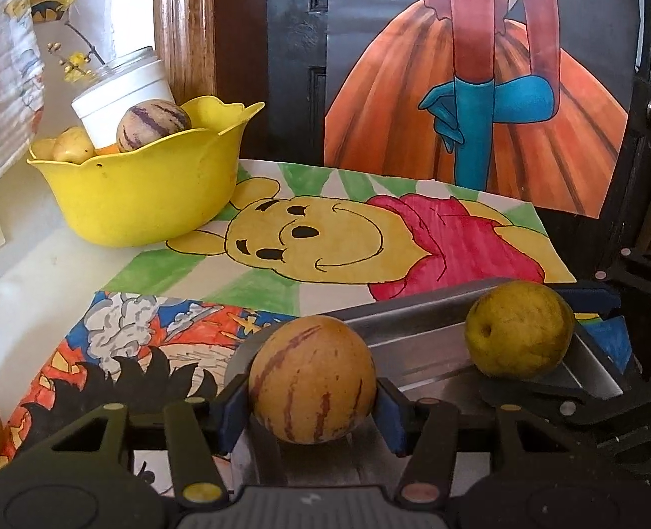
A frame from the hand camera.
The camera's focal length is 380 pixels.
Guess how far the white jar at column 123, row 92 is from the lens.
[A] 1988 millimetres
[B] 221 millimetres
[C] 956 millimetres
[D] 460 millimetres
[B]
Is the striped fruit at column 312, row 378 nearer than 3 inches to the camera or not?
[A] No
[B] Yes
[A]
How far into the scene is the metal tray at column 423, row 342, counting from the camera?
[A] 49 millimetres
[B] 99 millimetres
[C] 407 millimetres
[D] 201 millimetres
[D]
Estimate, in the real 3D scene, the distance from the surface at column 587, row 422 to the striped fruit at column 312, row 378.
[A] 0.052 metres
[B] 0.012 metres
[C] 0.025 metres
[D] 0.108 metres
[D]
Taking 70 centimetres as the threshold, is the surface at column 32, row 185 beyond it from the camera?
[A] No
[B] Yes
[A]
